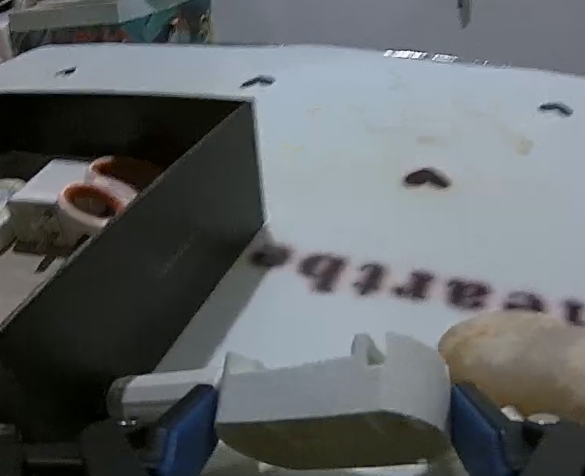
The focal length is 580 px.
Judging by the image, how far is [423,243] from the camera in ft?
0.921

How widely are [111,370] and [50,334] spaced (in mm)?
38

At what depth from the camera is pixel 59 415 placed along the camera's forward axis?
0.558 feet

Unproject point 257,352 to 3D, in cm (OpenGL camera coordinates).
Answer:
(-1.4, -4.5, -22.6)

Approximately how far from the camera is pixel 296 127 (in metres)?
0.411

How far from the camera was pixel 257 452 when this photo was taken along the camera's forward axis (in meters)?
0.129

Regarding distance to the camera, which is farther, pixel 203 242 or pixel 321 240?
pixel 321 240

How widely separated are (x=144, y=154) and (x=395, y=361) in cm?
23.3

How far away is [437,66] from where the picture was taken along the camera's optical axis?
1.701 ft

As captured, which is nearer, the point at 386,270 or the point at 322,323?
the point at 322,323

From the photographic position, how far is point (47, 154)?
34.3 cm

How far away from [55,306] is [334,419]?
0.095 meters

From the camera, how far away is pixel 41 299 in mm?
157

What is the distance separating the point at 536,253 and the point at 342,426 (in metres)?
0.190

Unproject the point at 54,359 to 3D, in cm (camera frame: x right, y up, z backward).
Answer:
(-7.4, -3.7, -16.6)

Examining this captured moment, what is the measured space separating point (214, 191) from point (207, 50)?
1.362 feet

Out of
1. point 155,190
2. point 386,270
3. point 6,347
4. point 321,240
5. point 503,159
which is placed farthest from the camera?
point 503,159

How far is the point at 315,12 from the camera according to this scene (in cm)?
113.1

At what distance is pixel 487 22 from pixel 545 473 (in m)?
1.075

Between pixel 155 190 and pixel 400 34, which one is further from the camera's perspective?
pixel 400 34

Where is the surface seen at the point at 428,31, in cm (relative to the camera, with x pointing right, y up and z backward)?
(25.9, 40.3, -105.4)

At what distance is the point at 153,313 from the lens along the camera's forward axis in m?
0.217

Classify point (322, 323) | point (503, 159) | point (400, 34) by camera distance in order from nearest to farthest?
point (322, 323), point (503, 159), point (400, 34)
